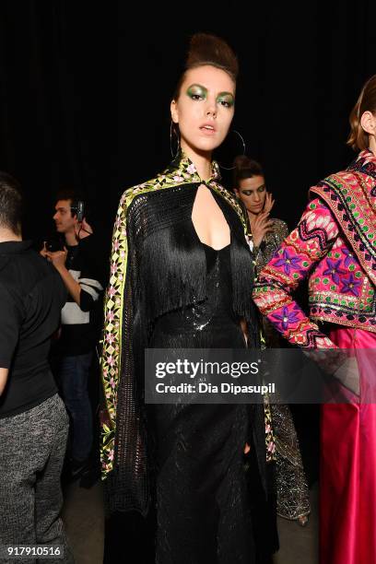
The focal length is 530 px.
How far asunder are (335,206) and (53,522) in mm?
1340

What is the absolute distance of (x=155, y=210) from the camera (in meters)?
1.37

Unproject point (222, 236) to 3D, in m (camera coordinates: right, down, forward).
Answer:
(0.09, -0.12, 1.43)

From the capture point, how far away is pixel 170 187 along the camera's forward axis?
1.42 m

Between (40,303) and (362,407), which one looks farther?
(40,303)

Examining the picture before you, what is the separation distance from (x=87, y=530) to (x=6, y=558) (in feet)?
2.77

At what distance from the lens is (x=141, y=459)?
1.38 metres

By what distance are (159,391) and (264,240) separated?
111 cm

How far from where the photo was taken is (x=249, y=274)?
1.43m

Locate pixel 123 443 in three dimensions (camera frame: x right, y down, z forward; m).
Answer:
(-0.17, 0.42, 1.38)

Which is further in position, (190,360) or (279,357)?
(279,357)

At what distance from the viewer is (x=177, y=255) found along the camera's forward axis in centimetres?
134

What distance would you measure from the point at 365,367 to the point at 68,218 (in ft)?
5.84

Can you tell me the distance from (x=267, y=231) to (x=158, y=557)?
1.39 metres

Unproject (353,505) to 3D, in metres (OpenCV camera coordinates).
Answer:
(0.39, 0.52, 1.24)

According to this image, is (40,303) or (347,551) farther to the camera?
(40,303)

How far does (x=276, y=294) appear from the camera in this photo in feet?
4.11

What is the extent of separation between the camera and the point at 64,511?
2.47 metres

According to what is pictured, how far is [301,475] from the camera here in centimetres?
227

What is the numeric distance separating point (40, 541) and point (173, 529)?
580 millimetres

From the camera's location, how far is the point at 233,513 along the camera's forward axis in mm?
1406
